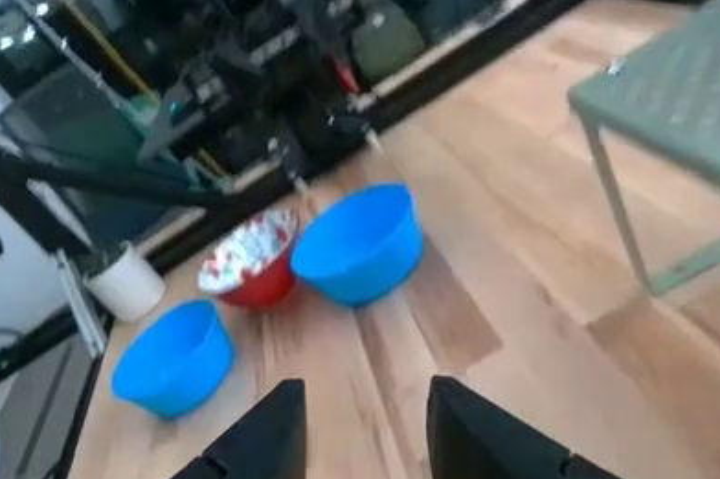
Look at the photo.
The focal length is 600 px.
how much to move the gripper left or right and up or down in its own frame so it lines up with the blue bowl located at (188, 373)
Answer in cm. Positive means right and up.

[-11.9, -18.5]

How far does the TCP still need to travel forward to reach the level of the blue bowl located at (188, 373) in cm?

36.5

